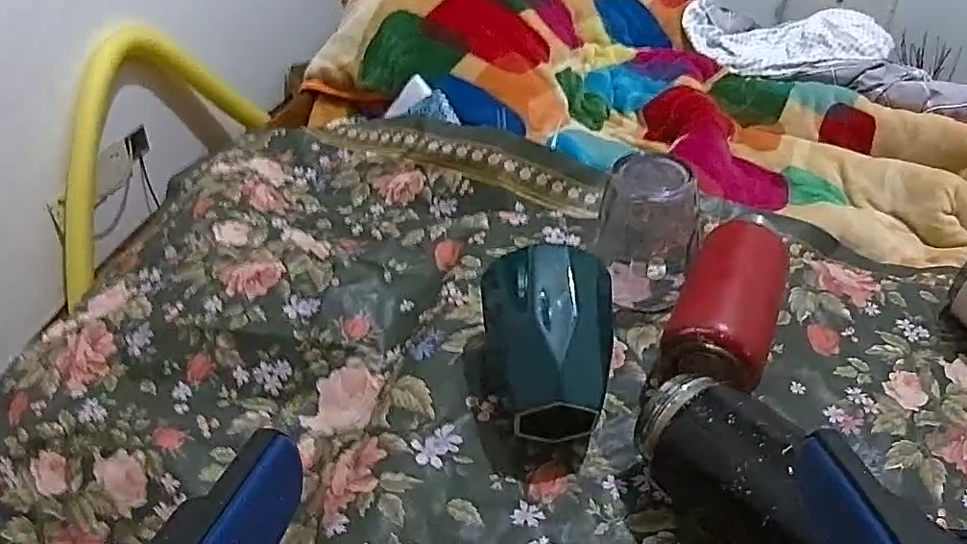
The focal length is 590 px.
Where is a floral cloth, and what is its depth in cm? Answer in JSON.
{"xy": [315, 341], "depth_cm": 37.2}
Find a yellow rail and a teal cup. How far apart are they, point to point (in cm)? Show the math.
Yellow rail: pixel (99, 119), depth ≈ 88.9 cm
Teal cup: pixel (546, 341), depth ≈ 28.3 cm
Offset across the image ≈ 93.7 cm
Depth offset = 88.9 − 28.3 = 60.6 cm
Straight-line distance = √(offset across the image² + depth offset²) = √(93.7² + 60.6²) = 111.6 cm
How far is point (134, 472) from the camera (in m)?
0.30
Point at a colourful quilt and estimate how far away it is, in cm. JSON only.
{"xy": [643, 72], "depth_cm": 87.3}
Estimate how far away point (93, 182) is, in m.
0.90
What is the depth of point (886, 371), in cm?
34.6
